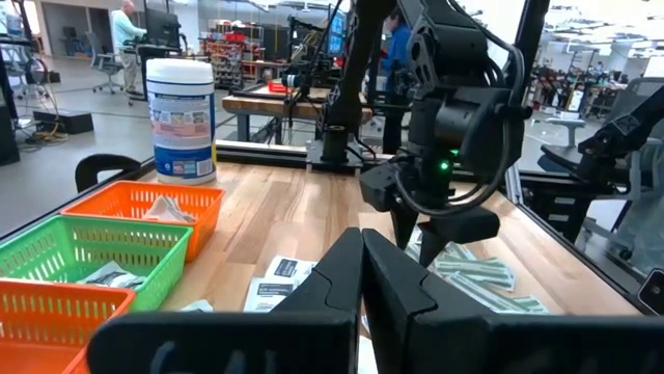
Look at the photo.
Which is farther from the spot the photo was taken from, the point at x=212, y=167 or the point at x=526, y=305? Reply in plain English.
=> Of the two, the point at x=212, y=167 and the point at x=526, y=305, the farther is the point at x=212, y=167.
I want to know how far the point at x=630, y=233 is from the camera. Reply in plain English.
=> Measured from the camera, the point at x=630, y=233 is 2.140 m away.
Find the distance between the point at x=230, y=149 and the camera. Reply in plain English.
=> The distance between the lens and the point at x=230, y=149 is 0.773 m.
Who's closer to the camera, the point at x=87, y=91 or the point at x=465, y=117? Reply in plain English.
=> The point at x=87, y=91 and the point at x=465, y=117 differ in depth, and the closer of them is the point at x=465, y=117.
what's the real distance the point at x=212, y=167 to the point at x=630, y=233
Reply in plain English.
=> The segment joining the point at x=212, y=167 and the point at x=630, y=233 has a length of 2.643 m.
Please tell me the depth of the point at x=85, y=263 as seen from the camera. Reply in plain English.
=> The camera is separated from the point at x=85, y=263 by 0.373 m.
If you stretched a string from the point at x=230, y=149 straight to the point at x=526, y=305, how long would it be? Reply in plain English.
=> The 3D distance between the point at x=230, y=149 and the point at x=526, y=305 comes to 0.646 m.
